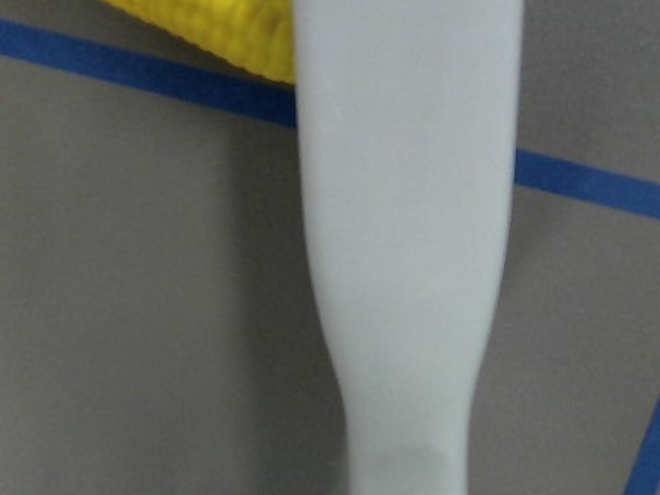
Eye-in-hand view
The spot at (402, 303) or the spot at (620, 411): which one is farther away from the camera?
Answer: the spot at (620, 411)
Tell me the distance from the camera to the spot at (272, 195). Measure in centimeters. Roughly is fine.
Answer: about 21 centimetres
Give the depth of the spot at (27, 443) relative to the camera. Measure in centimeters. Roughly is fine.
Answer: about 23 centimetres
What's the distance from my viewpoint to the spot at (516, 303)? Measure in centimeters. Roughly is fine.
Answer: about 21 centimetres
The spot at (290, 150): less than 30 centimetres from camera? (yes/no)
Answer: yes
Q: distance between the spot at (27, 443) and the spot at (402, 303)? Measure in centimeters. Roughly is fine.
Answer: about 17 centimetres
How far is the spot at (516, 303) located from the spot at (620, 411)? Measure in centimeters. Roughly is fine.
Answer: about 5 centimetres
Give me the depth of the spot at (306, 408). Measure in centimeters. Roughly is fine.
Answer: about 22 centimetres
